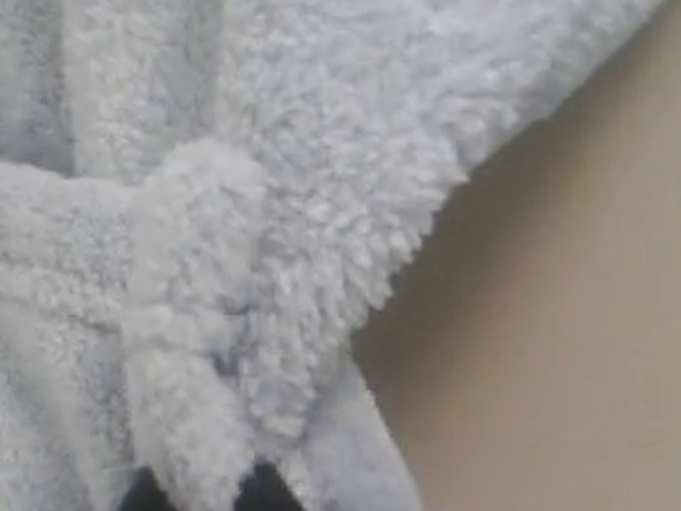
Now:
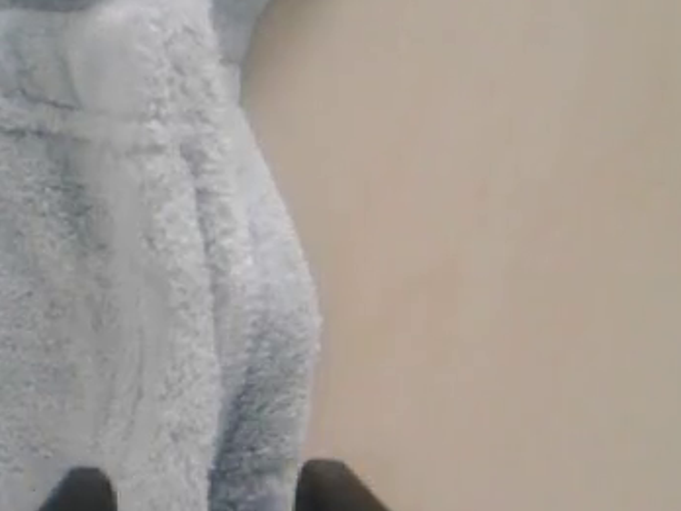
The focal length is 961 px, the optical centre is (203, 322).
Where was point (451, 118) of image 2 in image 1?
out of view
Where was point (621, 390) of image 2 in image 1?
out of view
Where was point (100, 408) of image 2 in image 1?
out of view
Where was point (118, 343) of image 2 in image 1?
out of view
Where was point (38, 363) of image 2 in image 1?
out of view
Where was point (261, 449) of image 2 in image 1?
out of view
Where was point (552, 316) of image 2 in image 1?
out of view
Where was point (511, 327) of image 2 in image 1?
out of view
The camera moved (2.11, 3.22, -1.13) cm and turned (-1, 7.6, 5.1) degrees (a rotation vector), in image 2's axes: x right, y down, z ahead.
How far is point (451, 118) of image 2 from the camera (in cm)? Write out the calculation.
Match in image 1: out of view, so can't triangulate
Depth by eye ≈ 18.1 cm
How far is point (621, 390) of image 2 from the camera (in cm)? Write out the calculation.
Match in image 1: out of view, so can't triangulate
Depth by eye ≈ 18.1 cm
